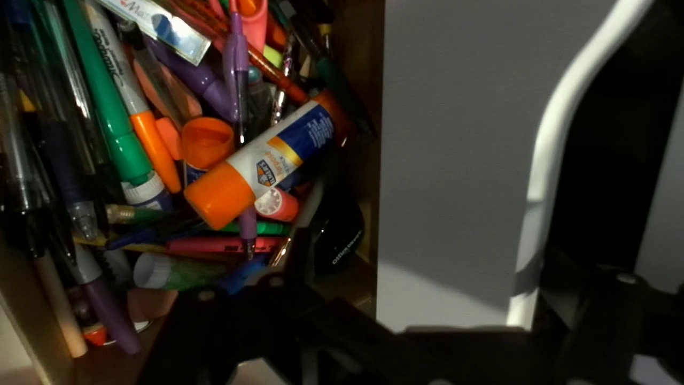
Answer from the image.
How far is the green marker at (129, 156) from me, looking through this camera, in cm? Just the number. 21.6
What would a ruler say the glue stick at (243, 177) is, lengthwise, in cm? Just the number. 9.6
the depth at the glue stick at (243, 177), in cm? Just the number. 19.9
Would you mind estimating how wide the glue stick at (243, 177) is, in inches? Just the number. 1.0
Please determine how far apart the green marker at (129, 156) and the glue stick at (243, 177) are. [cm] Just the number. 7.0
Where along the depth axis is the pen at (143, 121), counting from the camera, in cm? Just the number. 22.1
